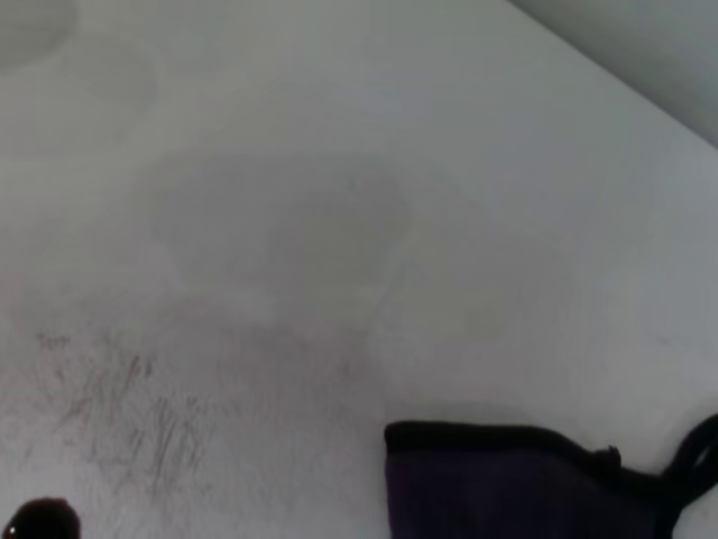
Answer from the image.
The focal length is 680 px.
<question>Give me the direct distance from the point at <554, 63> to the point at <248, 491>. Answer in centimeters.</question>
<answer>Around 25.4 centimeters, point to point.</answer>
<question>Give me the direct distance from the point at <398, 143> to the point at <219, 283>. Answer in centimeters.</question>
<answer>Around 10.5 centimeters, point to point.</answer>
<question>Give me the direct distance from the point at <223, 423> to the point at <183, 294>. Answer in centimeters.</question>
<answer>Around 5.3 centimeters, point to point.</answer>
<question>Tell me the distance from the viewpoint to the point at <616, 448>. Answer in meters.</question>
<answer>Approximately 0.248 meters.</answer>
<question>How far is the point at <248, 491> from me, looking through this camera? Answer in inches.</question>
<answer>Looks like 8.8 inches.</answer>
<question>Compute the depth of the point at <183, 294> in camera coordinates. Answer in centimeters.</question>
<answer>The point at <183, 294> sits about 25.8 centimeters away.</answer>
